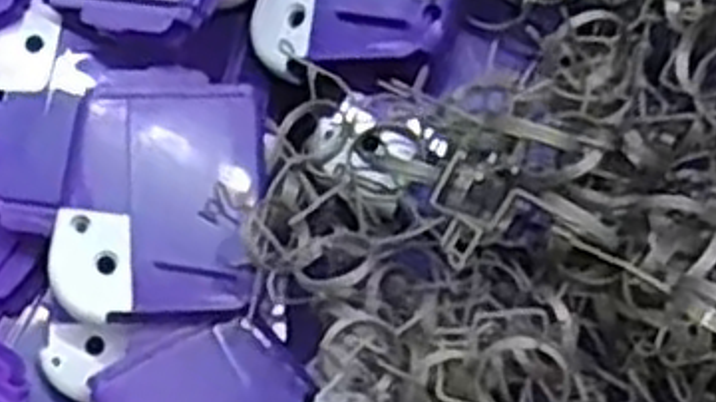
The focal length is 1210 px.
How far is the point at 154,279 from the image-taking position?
289 mm

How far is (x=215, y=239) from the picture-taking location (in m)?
0.294

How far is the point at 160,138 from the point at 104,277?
37 mm

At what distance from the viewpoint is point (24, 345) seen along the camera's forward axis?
0.311m

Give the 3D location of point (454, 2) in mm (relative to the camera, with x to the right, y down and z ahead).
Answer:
(22, -46, 290)

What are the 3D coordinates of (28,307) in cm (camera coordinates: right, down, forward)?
(-8.7, 2.8, 31.3)

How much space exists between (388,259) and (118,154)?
0.071m

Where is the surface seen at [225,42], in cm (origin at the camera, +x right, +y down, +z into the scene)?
(-3.5, -4.1, 31.5)

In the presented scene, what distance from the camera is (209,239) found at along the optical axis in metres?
0.293

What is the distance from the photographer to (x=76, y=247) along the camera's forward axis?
0.287 m

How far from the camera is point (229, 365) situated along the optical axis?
0.972ft

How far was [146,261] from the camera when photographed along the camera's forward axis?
28.9 centimetres

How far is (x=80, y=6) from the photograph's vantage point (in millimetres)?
299

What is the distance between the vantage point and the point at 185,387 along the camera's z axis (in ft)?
0.962
